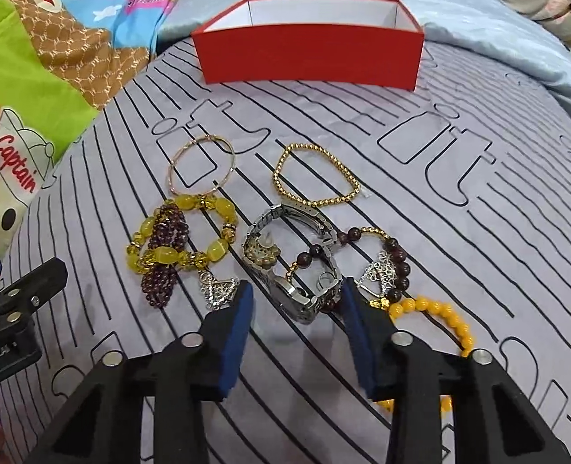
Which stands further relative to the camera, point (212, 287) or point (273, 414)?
point (212, 287)

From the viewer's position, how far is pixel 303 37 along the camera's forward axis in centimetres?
20.6

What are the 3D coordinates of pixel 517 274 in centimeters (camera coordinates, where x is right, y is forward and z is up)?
(14.6, 12.7, -2.9)

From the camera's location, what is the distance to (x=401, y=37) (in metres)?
0.183

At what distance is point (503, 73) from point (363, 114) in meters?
0.292

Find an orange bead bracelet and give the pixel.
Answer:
(440,312)

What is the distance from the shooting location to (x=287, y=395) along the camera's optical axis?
0.116m

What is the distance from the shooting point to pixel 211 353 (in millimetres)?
76

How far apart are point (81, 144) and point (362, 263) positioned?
0.318m

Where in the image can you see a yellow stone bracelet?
(183, 236)

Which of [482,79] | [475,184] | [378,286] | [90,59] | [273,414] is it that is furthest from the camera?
[90,59]

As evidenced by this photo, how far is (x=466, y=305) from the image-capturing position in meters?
0.126

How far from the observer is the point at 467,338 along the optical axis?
4.47 inches

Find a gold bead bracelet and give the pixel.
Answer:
[317, 176]

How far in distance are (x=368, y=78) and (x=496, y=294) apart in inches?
8.71

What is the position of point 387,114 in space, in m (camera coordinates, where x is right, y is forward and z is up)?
(0.087, 0.209, 0.100)

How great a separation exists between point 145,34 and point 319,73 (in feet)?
1.226

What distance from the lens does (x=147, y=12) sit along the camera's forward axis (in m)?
0.374

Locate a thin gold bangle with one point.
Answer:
(202, 166)

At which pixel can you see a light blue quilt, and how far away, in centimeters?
[496,27], 31.6 centimeters

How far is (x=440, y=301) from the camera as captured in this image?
0.130 m

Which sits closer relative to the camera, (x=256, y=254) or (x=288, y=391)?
(x=288, y=391)

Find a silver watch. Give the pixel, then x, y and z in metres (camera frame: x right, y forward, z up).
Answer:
(296, 263), at (0.006, 0.150, -0.017)
